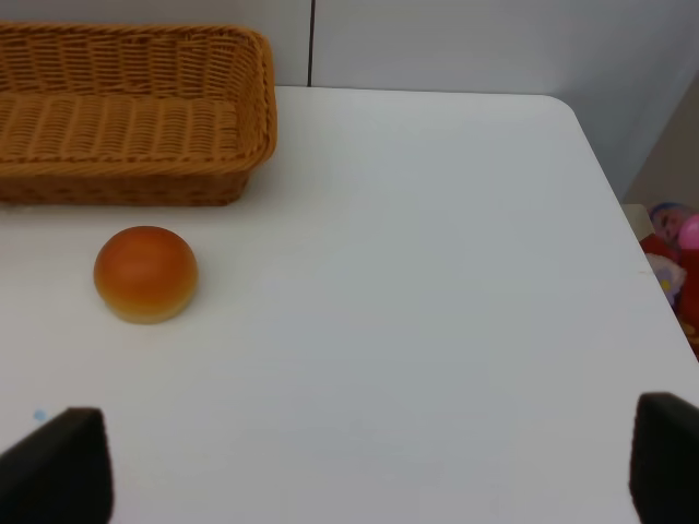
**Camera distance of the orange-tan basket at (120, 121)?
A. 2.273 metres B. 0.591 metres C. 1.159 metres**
B. 0.591 metres

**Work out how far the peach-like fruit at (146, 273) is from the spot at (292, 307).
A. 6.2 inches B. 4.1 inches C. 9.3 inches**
B. 4.1 inches

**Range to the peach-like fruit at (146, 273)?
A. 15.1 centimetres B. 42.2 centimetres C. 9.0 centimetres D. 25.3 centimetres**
B. 42.2 centimetres

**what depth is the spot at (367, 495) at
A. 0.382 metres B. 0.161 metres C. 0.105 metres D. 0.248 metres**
A. 0.382 metres

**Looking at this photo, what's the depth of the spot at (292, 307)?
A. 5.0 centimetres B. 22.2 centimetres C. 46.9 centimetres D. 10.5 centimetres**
C. 46.9 centimetres

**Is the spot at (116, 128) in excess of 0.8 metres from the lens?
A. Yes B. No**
B. No

